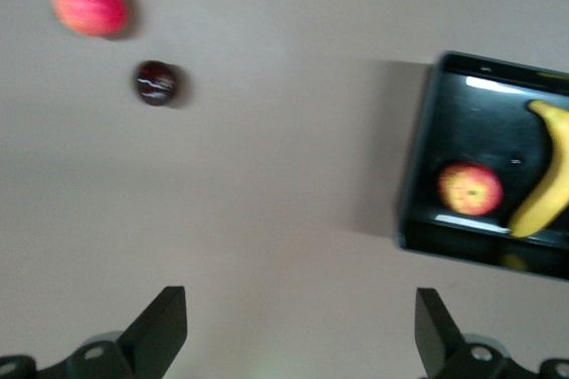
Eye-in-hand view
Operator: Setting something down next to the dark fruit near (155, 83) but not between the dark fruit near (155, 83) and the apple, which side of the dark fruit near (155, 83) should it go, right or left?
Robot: left
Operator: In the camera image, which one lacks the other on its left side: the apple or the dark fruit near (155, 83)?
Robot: the dark fruit
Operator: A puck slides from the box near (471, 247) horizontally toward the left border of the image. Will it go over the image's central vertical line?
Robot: yes
